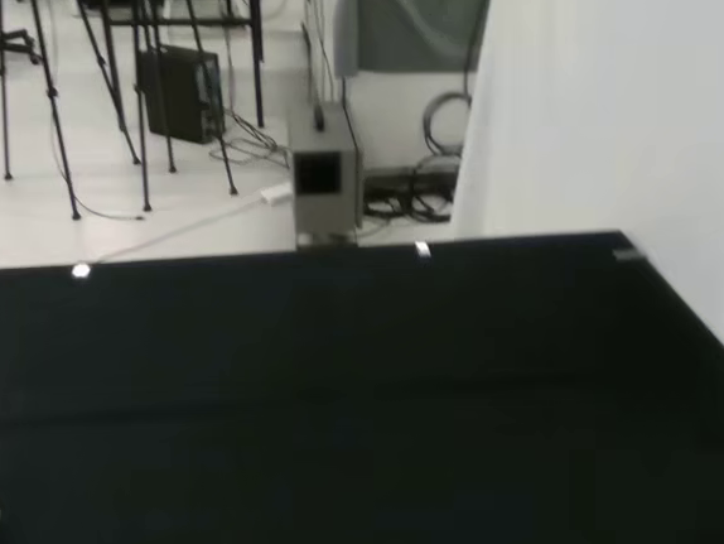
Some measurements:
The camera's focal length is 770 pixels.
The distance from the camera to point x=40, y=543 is 0.71 m.
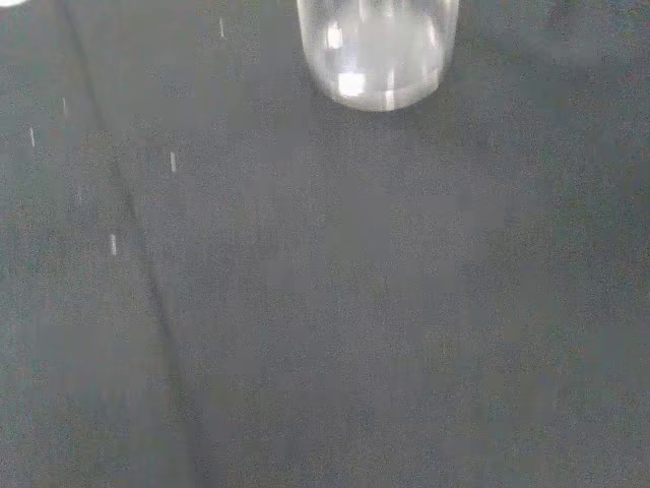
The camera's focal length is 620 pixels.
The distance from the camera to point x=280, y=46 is 0.30 m.
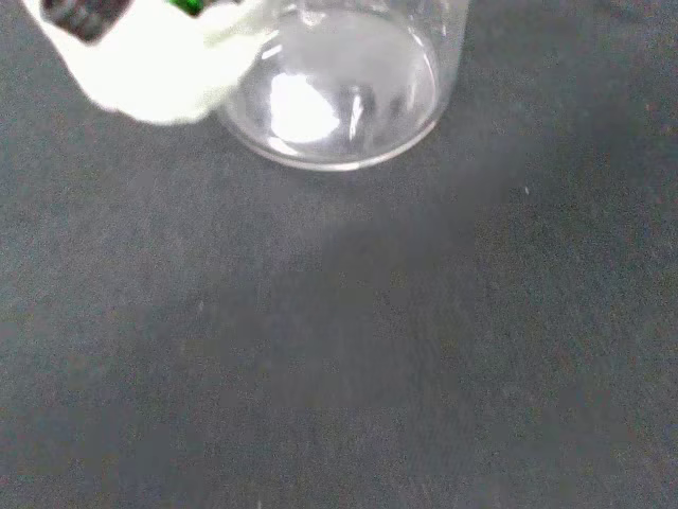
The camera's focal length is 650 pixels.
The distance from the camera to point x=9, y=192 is 0.16 m.
